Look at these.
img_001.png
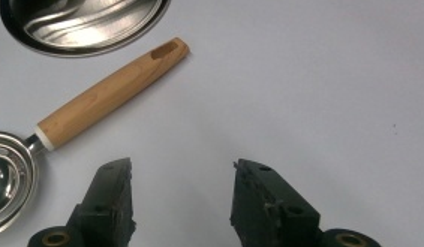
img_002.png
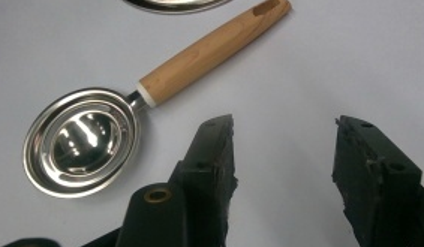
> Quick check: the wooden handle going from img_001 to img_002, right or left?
Right.
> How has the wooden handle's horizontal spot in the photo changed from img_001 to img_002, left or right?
Right.
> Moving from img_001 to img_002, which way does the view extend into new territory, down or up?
Down.
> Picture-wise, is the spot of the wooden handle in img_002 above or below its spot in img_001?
Above.
